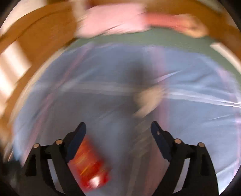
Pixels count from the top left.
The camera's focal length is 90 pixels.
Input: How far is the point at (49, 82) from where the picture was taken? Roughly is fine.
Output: 12 inches, roughly.
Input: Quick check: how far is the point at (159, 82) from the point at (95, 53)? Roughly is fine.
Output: It comes to 12 inches.
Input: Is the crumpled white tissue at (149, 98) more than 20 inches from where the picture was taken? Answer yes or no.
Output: no
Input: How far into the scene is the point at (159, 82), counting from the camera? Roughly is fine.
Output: I'd estimate 9 inches.
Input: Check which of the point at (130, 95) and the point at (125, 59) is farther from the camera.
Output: The point at (125, 59) is further.
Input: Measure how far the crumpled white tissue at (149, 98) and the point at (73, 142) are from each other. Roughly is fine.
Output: About 7 inches apart.
